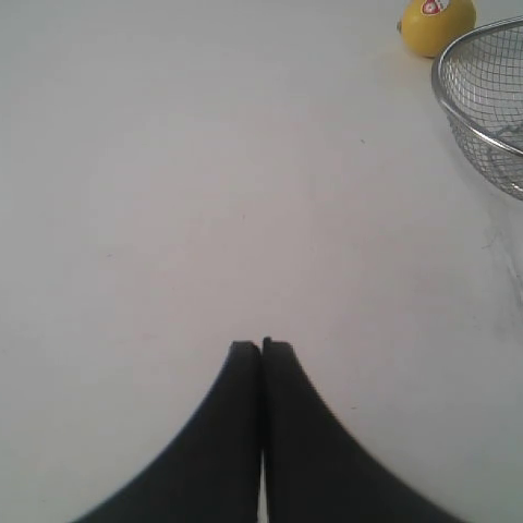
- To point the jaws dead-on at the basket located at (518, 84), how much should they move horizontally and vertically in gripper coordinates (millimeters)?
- Move 191 mm to the right and 38 mm up.
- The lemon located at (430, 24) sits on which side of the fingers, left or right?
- For the lemon located at (430, 24), it's right.
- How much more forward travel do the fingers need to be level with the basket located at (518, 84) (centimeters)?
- Something like 30.7 cm.
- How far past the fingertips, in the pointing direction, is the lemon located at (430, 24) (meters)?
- About 0.390 m.
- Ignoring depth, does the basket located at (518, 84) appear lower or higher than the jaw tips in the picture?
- The basket located at (518, 84) is higher in the picture.
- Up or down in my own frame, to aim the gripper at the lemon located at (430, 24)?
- In gripper coordinates, the vertical direction toward the lemon located at (430, 24) is up.
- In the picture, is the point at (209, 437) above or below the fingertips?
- The point at (209, 437) appears below the fingertips in the picture.
